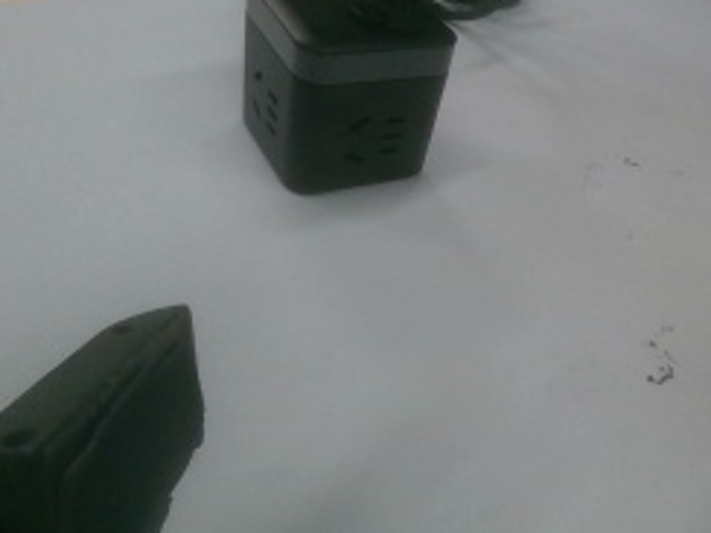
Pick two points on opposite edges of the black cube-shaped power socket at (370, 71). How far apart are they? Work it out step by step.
True span ≈ 7.3 cm
Endpoints: (246, 67), (447, 74)
Span in the image = √((447 − 246)² + (74 − 67)²) = 201 px
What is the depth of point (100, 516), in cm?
6.3
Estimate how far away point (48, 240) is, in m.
0.19
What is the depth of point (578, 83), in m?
0.35
